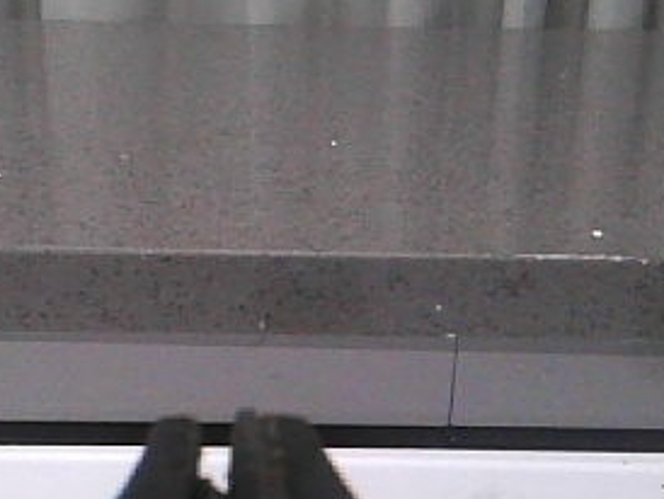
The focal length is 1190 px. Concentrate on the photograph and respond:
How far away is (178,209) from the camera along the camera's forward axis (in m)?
0.571

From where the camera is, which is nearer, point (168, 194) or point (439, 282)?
point (439, 282)

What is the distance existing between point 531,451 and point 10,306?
0.814 ft

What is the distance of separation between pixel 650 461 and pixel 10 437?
293mm

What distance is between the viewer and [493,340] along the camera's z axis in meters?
0.540

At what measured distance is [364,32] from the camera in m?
1.089

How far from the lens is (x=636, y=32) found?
44.71 inches

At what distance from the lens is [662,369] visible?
1.815ft

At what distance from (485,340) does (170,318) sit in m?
0.141

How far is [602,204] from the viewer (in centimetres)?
60.3

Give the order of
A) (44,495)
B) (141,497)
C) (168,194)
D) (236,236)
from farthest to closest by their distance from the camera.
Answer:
(168,194) → (236,236) → (44,495) → (141,497)

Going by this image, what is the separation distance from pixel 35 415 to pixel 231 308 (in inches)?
4.21

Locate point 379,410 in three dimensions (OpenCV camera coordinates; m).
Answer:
(0.022, 0.074, 0.554)

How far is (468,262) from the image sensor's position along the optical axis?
20.64 inches

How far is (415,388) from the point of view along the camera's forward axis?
1.803ft

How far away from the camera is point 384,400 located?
0.551 m

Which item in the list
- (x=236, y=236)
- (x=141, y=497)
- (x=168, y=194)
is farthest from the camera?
(x=168, y=194)

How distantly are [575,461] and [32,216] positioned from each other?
0.274 meters

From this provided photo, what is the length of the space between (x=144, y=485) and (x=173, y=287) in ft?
1.367

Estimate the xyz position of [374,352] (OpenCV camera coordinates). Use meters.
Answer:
(0.019, 0.046, 0.540)

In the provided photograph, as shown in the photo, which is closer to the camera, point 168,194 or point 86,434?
point 86,434

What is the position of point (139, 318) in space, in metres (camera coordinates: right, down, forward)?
(-0.086, 0.031, 0.524)
